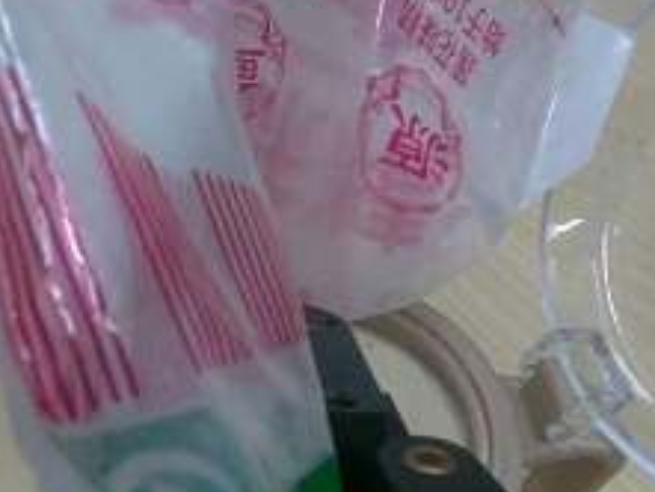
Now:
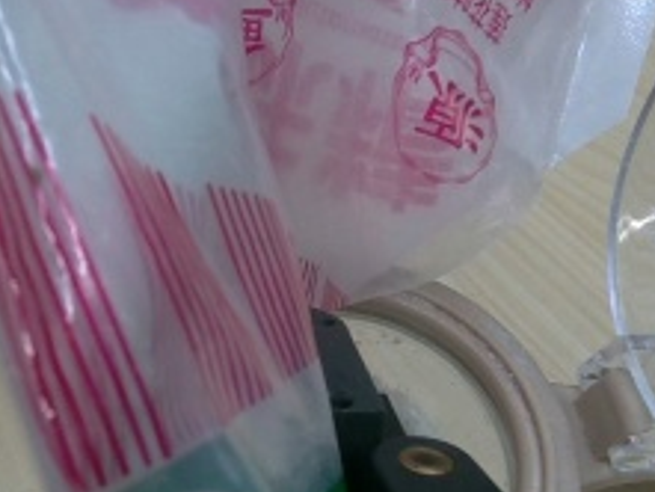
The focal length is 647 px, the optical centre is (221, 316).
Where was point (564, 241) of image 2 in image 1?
[527, 260]
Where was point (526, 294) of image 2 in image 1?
[493, 309]
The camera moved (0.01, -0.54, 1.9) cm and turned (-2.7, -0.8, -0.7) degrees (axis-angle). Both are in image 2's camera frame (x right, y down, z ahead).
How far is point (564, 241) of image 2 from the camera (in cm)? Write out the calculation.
In image 1: (527, 260)
Lens distortion: small
Corrected for the turn = (527, 260) rotated by (2.7, 0.8, 0.7) degrees = (541, 233)
Shift in x = 541 - 564 = -23 px
Pixels from centre = 541 - 221 = 320 px
Depth = (focal length × move right - pixels from centre × move ahead) / shift = (647 × 0.01 - 320 × 1.9) / (-23) = (6.47 - 608) / (-23) = -601.53 / (-23) = 26.2 cm
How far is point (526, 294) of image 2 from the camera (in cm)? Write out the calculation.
In image 1: (493, 309)
Lens distortion: small
Corrected for the turn = (493, 309) rotated by (2.7, 0.8, 0.7) degrees = (504, 282)
Shift in x = 504 - 526 = -22 px
Pixels from centre = 504 - 221 = 283 px
Depth = (focal length × move right - pixels from centre × move ahead) / shift = (647 × 0.01 - 283 × 1.9) / (-22) = (6.47 - 537.7) / (-22) = -531.23 / (-22) = 24.1 cm
